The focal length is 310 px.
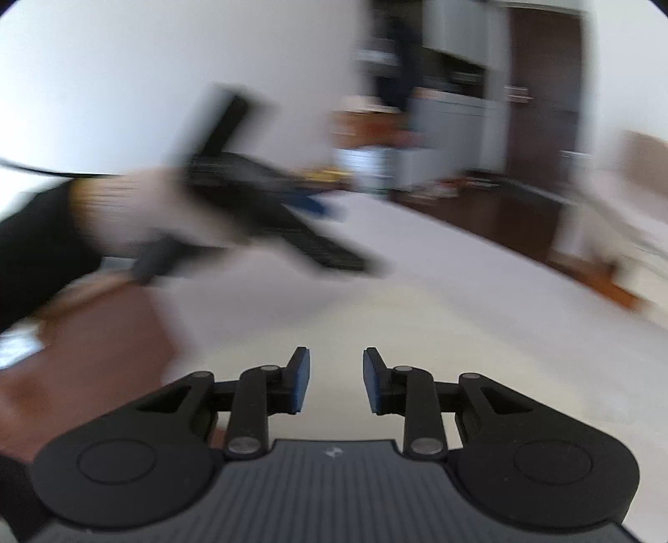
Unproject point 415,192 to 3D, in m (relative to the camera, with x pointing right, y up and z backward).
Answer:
(0.616, 0.698, -2.250)

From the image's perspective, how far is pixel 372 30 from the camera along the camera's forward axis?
1692 millimetres

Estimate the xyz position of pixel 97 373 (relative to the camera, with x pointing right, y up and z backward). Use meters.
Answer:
(-0.944, -0.357, -0.929)

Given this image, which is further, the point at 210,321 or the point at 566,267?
the point at 566,267

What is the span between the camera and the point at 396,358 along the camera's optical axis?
0.746 ft

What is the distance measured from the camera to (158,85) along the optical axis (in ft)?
3.700

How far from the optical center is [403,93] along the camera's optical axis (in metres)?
1.944

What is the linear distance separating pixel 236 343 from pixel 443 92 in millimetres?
2508

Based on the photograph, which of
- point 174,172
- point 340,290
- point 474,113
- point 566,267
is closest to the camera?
point 174,172

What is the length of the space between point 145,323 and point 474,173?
2910 millimetres

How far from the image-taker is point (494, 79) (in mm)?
2367

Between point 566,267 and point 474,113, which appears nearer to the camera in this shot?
point 566,267

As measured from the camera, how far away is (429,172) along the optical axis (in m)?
2.316

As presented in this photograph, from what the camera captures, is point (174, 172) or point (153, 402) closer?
point (153, 402)

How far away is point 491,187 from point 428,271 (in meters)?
2.945

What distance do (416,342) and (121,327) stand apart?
1388 millimetres

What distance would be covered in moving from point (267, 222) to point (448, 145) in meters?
2.622

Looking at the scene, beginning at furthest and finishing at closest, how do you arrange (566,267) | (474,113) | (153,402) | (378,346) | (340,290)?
(474,113) → (566,267) → (340,290) → (378,346) → (153,402)

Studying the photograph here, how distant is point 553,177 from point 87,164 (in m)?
3.738

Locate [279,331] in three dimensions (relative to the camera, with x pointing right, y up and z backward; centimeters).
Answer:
(-4.7, -4.0, -25.6)

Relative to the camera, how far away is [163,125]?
1.260 meters

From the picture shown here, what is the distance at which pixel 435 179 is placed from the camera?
240.3 cm

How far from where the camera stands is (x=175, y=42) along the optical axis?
41.21 inches
